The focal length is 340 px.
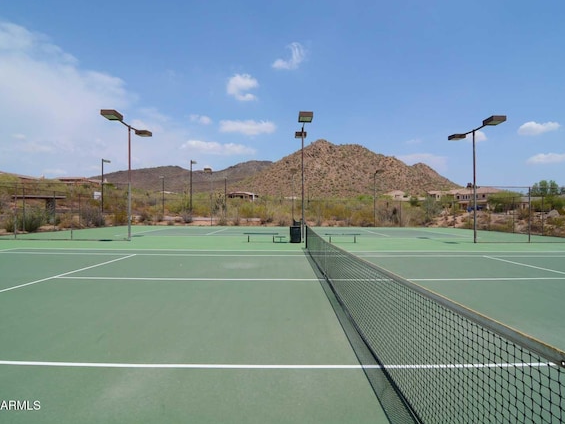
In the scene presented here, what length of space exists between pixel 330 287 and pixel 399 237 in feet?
48.9

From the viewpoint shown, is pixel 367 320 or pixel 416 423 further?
pixel 367 320

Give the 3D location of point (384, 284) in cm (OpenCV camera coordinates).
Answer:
(230, 163, 759)

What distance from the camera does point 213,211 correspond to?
122 ft

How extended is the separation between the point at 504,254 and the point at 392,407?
13.5 m

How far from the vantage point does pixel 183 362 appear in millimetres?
4205

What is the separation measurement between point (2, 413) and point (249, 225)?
28269mm

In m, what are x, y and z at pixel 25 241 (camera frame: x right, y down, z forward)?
(-13.54, 1.57, 18.14)

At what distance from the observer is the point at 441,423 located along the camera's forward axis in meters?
2.95

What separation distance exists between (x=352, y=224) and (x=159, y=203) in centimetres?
2539

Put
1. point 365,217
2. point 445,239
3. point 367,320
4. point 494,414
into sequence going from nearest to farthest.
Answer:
point 494,414, point 367,320, point 445,239, point 365,217

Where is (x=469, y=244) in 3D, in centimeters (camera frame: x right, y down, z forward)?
(978, 171, 1758)

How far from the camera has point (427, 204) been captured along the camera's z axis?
35993 millimetres

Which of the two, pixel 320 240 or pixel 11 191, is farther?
pixel 11 191

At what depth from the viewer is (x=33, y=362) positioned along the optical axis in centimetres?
424

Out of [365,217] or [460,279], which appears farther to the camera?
[365,217]

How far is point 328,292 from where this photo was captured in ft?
25.0

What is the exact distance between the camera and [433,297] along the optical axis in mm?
3054

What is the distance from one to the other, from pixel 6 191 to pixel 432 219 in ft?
135

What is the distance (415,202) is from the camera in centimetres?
4154

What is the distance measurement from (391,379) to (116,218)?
31.9 meters

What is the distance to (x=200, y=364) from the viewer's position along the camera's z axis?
4.15 metres

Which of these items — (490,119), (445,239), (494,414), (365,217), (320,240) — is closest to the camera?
(494,414)
